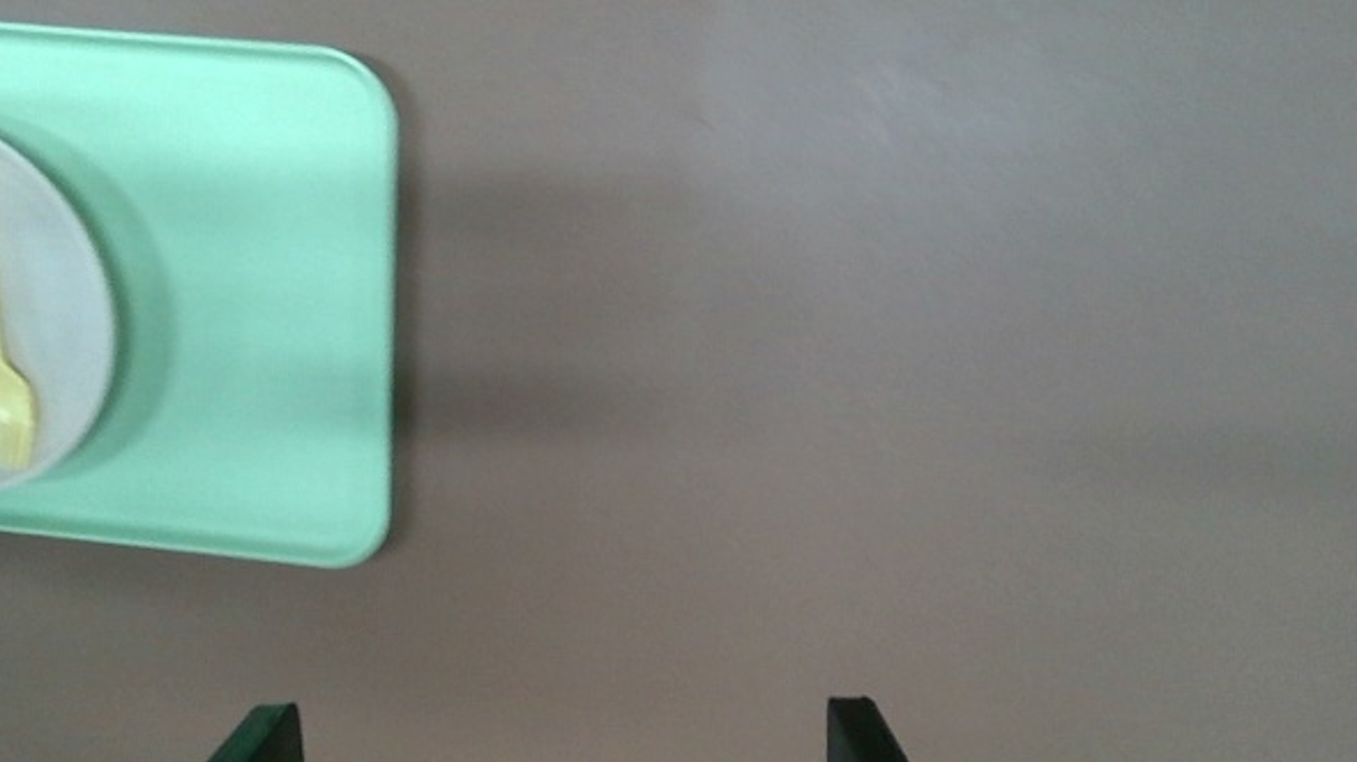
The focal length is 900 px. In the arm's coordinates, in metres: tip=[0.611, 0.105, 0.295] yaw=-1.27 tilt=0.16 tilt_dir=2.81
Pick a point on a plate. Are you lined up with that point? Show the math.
Plate: pixel (54, 288)
Where the gripper would land: (653, 365)
Offset right in the picture: about -0.310 m
Offset up in the picture: about 0.042 m
Picture right, in the arm's axes = (cos(yaw), sin(yaw)) = (cos(-1.27), sin(-1.27)) = (0.296, -0.955)
Picture up, in the arm's axes = (-sin(yaw), cos(yaw)) = (0.955, 0.296)
Move = offset right * picture right + offset up * picture up = -0.310 * (0.296, -0.955) + 0.042 * (0.955, 0.296) = (-0.052, 0.308) m
Goal = tip + move = (0.611, 0.105) + (-0.052, 0.308) = (0.559, 0.413) m
Length of the move = sqrt((-0.052)^2 + 0.308^2) = 0.312 m
Lined up (within 0.02 m)? 0.312 >= 0.02, so no
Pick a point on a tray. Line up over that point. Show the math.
Tray: pixel (222, 169)
Where the gripper would land: (653, 365)
Offset right in the picture: about -0.213 m
Offset up in the picture: about 0.101 m
Picture right, in the arm's axes = (cos(yaw), sin(yaw)) = (cos(-1.27), sin(-1.27)) = (0.296, -0.955)
Picture up, in the arm's axes = (-sin(yaw), cos(yaw)) = (0.955, 0.296)
Move = offset right * picture right + offset up * picture up = -0.213 * (0.296, -0.955) + 0.101 * (0.955, 0.296) = (0.033, 0.233) m
Goal = tip + move = (0.611, 0.105) + (0.033, 0.233) = (0.644, 0.338) m
Length of the move = sqrt(0.033^2 + 0.233^2) = 0.235 m
Already lined up (within 0.02 m)? 0.235 >= 0.02, so no
